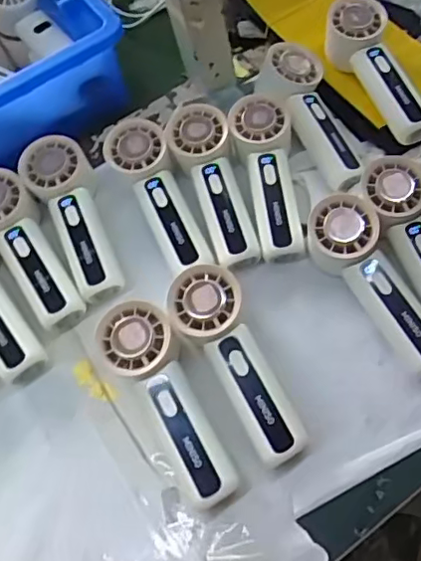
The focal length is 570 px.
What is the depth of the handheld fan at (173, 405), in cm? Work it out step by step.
Edges: (117, 304), (218, 504)
True span ≈ 16.4 cm
Apparent span = √((218 − 117)² + (504 − 304)²) = 224 px
Distance = focal length × true span ÷ apparent span = 570 × 16.4 ÷ 224 = 41.7 cm
